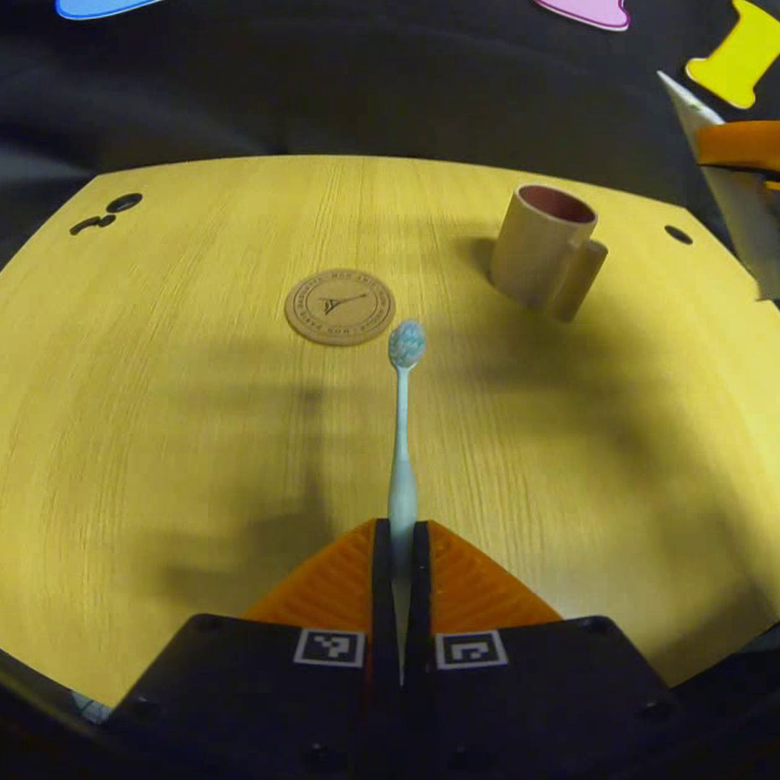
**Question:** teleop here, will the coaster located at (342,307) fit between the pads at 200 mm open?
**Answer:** yes

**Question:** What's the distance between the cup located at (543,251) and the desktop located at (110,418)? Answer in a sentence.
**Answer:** Taking depth into account, the cup located at (543,251) and the desktop located at (110,418) are 341 mm apart.

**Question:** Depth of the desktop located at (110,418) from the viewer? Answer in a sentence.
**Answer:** Along the camera's viewing axis, the desktop located at (110,418) is 205 mm out.

